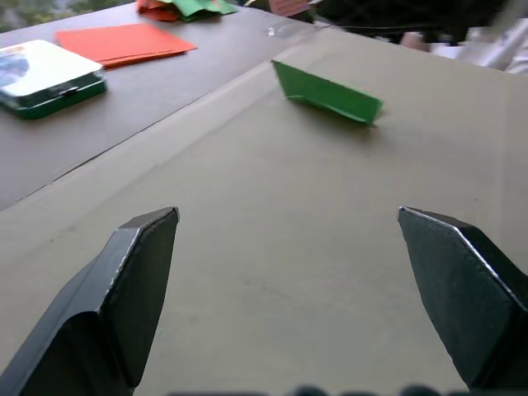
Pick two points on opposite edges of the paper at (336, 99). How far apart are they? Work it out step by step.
True size ≈ 12.9 cm
Endpoints: (278, 78), (377, 114)
Size in the image = √((377 - 278)² + (114 - 78)²) = 105 px
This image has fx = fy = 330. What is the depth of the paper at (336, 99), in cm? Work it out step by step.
Depth = focal length · true size / size in the image = 330 · 12.9 / 105 = 40.5 cm
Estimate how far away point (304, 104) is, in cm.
40.3
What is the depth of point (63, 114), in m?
0.34
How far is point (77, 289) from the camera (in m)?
0.06
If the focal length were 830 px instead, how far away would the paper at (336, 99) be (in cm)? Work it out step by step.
Depth = focal length · true size / size in the image = 830 · 12.9 / 105 = 102.0 cm
